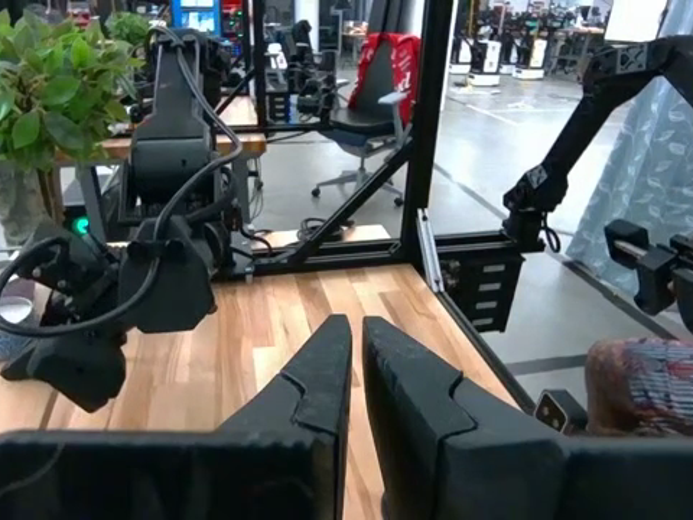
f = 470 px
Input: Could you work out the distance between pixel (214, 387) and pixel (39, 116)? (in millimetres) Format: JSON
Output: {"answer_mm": 374}
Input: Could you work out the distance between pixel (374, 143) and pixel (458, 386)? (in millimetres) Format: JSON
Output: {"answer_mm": 3994}
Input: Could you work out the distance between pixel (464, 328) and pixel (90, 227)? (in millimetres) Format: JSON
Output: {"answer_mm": 1504}
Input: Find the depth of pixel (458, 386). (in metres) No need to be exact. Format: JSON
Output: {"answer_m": 0.07}
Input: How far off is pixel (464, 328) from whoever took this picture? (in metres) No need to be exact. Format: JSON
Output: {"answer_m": 0.76}
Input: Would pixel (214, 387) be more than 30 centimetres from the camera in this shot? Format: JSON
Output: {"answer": true}
